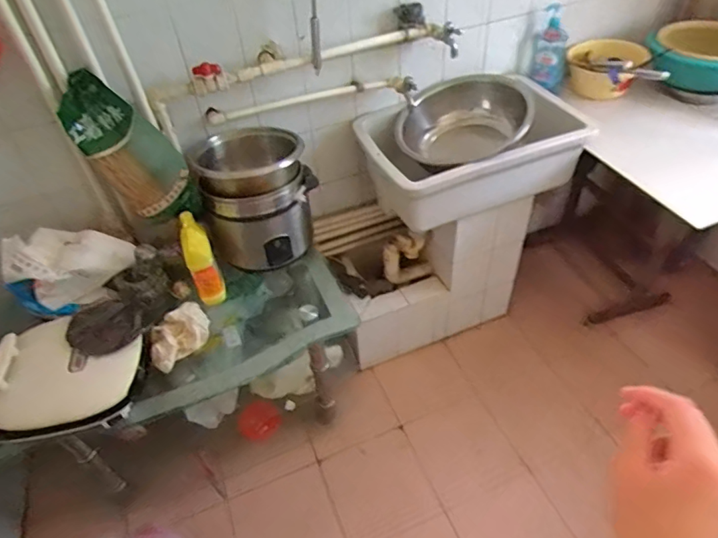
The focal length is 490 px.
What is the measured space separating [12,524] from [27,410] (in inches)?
20.49

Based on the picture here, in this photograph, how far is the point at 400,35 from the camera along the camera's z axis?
1.320m

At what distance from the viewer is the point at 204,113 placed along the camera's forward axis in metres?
1.253

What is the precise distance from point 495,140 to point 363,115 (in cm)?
39.2

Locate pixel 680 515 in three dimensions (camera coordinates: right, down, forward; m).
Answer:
(0.197, 0.151, 0.300)

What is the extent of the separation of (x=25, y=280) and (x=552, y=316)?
1641 mm

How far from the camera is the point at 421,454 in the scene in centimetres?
149.9

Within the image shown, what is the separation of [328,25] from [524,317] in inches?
48.07

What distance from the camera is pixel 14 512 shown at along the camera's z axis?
1267mm

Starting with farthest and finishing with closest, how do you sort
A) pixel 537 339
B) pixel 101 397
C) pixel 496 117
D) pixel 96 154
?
pixel 537 339 → pixel 496 117 → pixel 96 154 → pixel 101 397

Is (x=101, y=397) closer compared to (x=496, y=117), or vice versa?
(x=101, y=397)

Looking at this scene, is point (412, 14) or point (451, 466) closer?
point (412, 14)

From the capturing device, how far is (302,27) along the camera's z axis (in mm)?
1225

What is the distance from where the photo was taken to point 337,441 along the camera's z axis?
4.941ft

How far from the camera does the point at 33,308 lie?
1208 millimetres

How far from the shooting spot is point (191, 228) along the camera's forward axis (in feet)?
3.988

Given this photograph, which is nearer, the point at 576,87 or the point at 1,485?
the point at 1,485

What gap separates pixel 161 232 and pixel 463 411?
105.9 cm

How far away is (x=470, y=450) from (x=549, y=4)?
4.403 feet

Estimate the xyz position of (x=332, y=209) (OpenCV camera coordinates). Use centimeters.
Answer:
(-8.7, -19.6, 161.1)

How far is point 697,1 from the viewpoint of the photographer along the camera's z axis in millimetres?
1499

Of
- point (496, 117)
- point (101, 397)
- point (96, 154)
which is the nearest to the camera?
point (101, 397)

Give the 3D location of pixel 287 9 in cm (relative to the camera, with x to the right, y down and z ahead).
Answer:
(-17.4, -63.2, 119.8)
